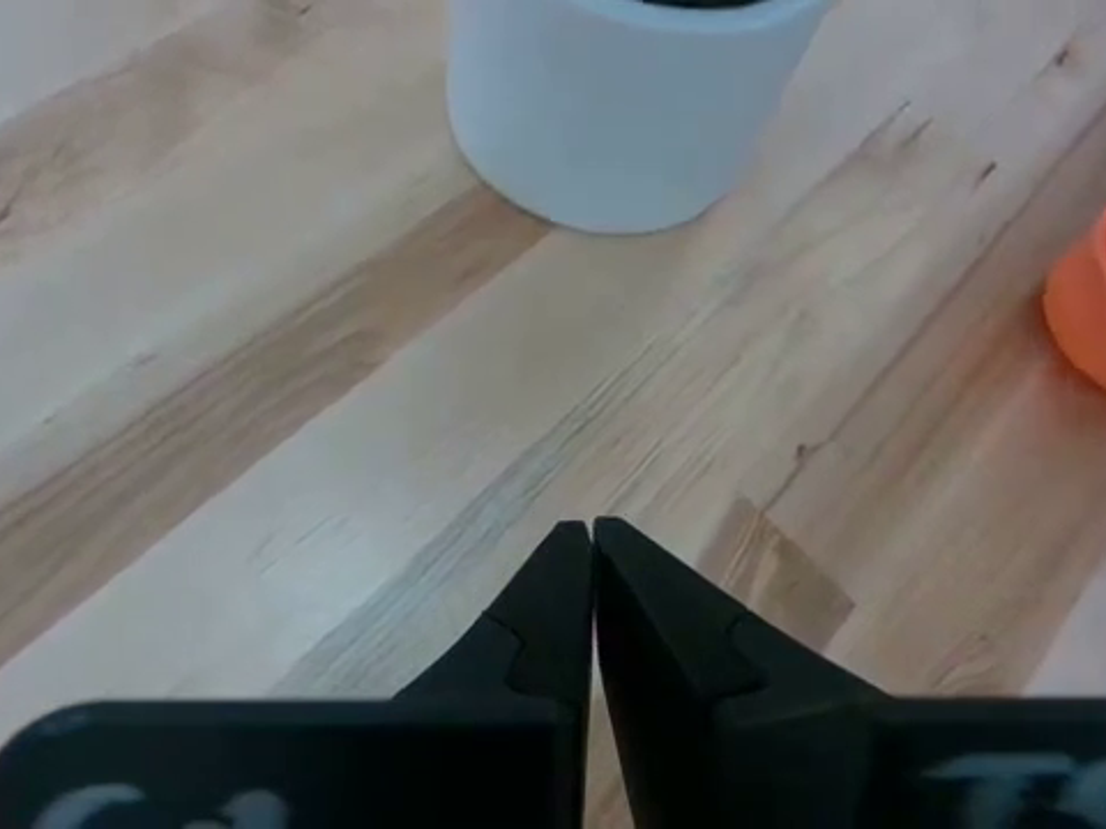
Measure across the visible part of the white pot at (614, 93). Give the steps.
Real size ~ 9.0 cm
Opposite edges: (450, 116), (768, 116)
Size in the image = 768 - 450 = 318 px
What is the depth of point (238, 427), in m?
0.186
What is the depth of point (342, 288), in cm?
20.5
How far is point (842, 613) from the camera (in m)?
0.187
